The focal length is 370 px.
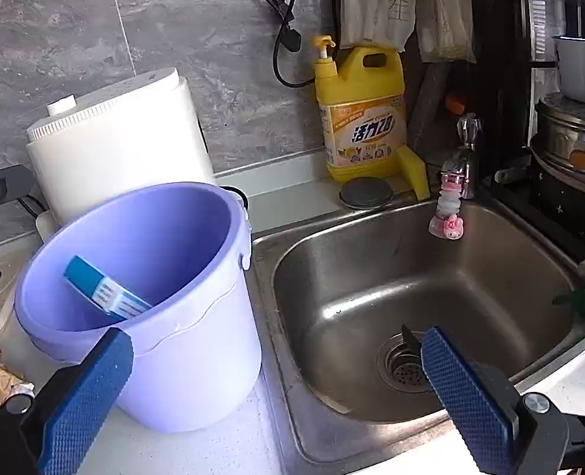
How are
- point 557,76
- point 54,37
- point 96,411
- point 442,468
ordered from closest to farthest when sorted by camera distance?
point 96,411
point 442,468
point 557,76
point 54,37

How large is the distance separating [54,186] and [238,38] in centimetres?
34.8

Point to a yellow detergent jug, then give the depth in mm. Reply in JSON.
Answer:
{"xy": [363, 118], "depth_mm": 529}

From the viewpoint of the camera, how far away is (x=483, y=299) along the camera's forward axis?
0.520 m

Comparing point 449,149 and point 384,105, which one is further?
point 449,149

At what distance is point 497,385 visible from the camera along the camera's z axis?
75mm

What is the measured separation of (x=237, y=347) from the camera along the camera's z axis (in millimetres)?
272

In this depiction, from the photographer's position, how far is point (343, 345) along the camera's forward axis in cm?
53.2

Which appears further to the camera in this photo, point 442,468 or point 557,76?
point 557,76

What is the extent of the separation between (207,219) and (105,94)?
0.669 feet

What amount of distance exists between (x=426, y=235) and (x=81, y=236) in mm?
482

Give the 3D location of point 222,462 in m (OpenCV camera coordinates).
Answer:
(-0.056, 0.189, 0.263)

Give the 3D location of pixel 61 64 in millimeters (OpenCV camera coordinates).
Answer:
(-356, -266, 442)

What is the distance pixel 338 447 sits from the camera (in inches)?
10.19

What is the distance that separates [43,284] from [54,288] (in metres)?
0.015

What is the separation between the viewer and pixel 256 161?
615 mm

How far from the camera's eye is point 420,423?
0.856ft

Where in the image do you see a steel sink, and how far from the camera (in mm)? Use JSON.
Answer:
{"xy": [426, 291], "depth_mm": 579}

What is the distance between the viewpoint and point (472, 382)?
0.257 feet
